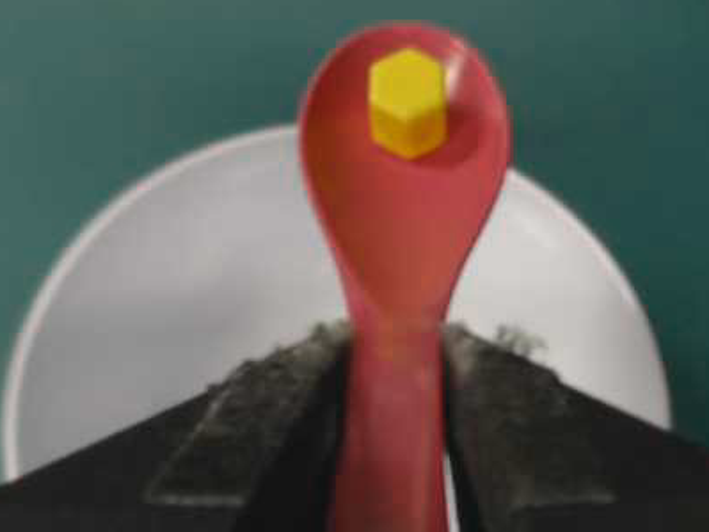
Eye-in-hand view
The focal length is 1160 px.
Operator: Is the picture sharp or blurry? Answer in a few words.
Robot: Somewhat blurry
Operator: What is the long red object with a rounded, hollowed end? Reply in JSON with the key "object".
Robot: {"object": "spoon"}
Operator: In this picture, how far from the camera is the bowl at (175,306), in inches? No need to be exact. Return JSON.
Robot: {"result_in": 12}
Operator: What's the as-the-crow-flies distance from the block at (407,102) to the bowl at (175,306), in inches? No need to be exact. Return JSON.
Robot: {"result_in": 6}
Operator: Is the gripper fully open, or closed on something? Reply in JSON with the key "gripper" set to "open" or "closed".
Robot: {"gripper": "closed"}
Operator: How far does the block at (407,102) lie from the point of view of this shot, in inches? No need to be exact. Return JSON.
Robot: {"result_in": 7}
